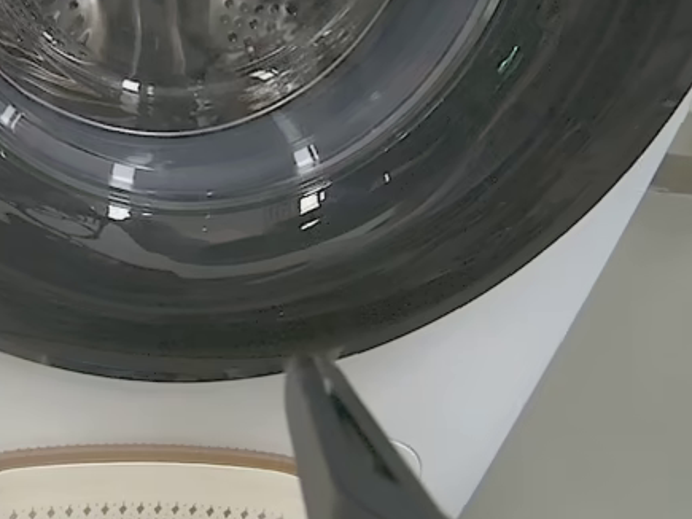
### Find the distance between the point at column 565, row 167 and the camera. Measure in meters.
0.411 meters

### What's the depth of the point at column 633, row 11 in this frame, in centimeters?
37.7 centimeters

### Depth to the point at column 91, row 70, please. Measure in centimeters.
39.2 centimeters

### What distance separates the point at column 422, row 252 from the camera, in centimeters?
42.3 centimeters

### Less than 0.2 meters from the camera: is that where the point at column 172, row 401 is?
No

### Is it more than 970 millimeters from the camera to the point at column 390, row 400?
No

